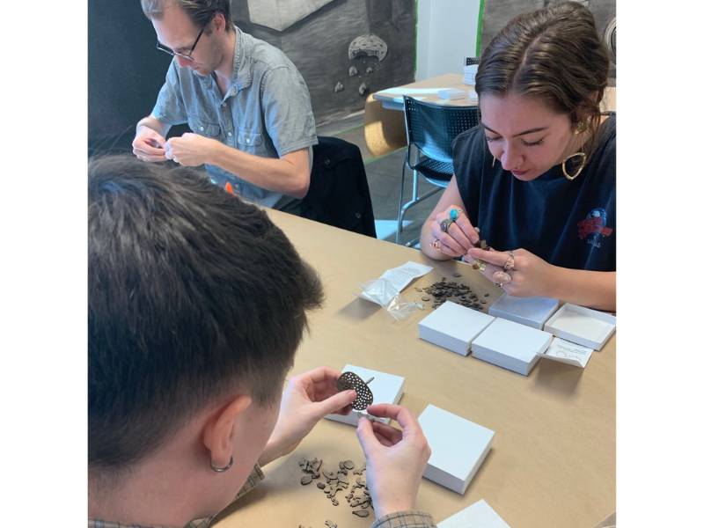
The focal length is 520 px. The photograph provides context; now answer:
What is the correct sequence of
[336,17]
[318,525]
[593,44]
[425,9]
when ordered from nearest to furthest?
1. [318,525]
2. [593,44]
3. [336,17]
4. [425,9]

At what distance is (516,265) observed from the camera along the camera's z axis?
109 centimetres

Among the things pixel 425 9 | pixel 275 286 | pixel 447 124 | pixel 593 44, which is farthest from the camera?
pixel 425 9

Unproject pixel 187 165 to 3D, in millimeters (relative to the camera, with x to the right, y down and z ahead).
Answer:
(-507, -306, 1598)

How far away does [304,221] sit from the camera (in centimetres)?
154

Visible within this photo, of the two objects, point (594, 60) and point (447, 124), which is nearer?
point (594, 60)

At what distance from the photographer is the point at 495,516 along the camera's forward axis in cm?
69

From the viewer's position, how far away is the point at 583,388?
2.97 ft

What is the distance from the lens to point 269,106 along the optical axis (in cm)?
170

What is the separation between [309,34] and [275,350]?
3278mm

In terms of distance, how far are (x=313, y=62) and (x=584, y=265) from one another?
2704 millimetres

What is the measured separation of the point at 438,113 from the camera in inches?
95.2

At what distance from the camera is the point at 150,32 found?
2.83m

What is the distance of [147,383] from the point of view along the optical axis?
17.8 inches

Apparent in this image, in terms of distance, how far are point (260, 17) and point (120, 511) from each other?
3.10 m

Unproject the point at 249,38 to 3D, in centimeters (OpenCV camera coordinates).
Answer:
(-34, -74, 170)

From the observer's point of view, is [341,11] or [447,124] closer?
[447,124]

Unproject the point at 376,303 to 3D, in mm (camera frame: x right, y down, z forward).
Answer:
(54, 88, 1156)

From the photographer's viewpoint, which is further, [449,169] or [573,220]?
[449,169]

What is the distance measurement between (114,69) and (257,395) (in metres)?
2.75

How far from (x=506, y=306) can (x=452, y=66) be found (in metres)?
3.95

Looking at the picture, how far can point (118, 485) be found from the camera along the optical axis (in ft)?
1.67

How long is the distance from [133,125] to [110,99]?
0.56ft
